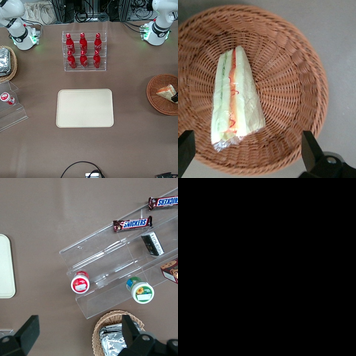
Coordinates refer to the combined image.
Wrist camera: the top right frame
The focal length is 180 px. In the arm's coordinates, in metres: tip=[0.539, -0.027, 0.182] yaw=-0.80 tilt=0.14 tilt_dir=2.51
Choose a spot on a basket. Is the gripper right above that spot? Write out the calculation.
Basket: at (295, 77)
Where the gripper would land: (269, 86)
Error right in the picture ≈ 0.047 m
Error up in the picture ≈ 0.016 m
Picture right, in the arm's axes = (cos(yaw), sin(yaw)) = (cos(-0.80), sin(-0.80)) = (0.697, -0.717)
Picture up, in the arm's axes = (-sin(yaw), cos(yaw)) = (0.717, 0.697)
Move = error right · picture right + error up · picture up = 0.047 · (0.697, -0.717) + 0.016 · (0.717, 0.697) = (0.044, -0.023) m
Goal = tip + move = (0.539, -0.027) + (0.044, -0.023) = (0.583, -0.050) m
Length of the move = √(0.044² + (-0.023)²) = 0.050 m
Lined up (within 0.02 m)? 0.050 ≥ 0.02, so no
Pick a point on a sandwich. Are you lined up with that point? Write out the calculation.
Sandwich: at (234, 96)
Where the gripper would land: (269, 86)
Error right in the picture ≈ -0.042 m
Error up in the picture ≈ 0.004 m
Picture right, in the arm's axes = (cos(yaw), sin(yaw)) = (cos(-0.80), sin(-0.80)) = (0.697, -0.717)
Picture up, in the arm's axes = (-sin(yaw), cos(yaw)) = (0.717, 0.697)
Move = error right · picture right + error up · picture up = -0.042 · (0.697, -0.717) + 0.004 · (0.717, 0.697) = (-0.026, 0.033) m
Goal = tip + move = (0.539, -0.027) + (-0.026, 0.033) = (0.513, 0.006) m
Length of the move = √((-0.026)² + 0.033²) = 0.042 m
Lined up (within 0.02 m)? 0.042 ≥ 0.02, so no
